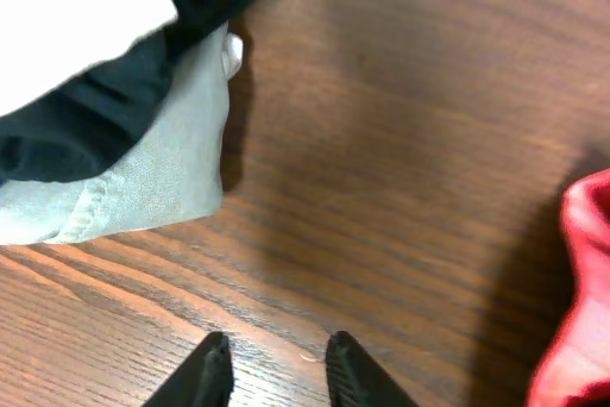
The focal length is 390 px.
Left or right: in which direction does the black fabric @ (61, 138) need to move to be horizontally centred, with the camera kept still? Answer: right
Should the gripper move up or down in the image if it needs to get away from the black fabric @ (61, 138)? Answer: down
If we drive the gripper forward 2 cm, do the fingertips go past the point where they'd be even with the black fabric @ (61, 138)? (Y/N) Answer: N
